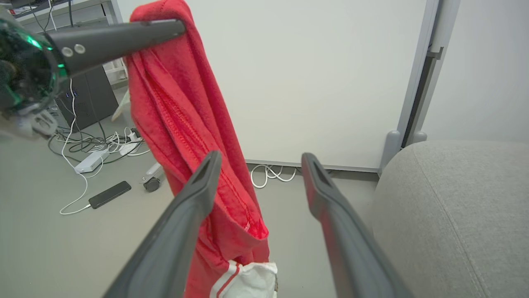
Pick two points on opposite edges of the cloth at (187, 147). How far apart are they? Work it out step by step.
Actual size ≈ 6.3 cm
Opposite edges: (155, 157), (235, 133)
Size in the image = √((235 − 155)² + (157 − 133)²) = 84 px
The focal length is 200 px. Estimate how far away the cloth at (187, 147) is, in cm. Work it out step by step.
Distance = focal length × actual size ÷ size in the image = 200 × 6.3 ÷ 84 = 15.0 cm
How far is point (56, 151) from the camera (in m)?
1.261
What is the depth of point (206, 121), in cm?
15.6
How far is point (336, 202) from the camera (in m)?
0.075
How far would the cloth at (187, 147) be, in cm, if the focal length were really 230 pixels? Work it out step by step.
Distance = focal length × actual size ÷ size in the image = 230 × 6.3 ÷ 84 = 17.2 cm
